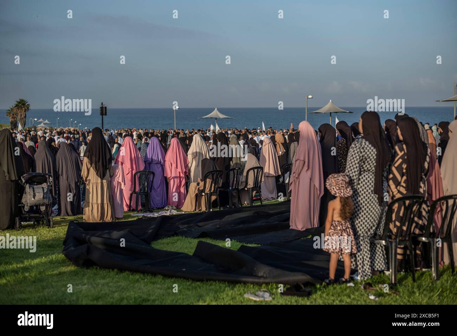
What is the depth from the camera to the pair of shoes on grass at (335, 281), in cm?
544.9
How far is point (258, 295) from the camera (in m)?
5.006
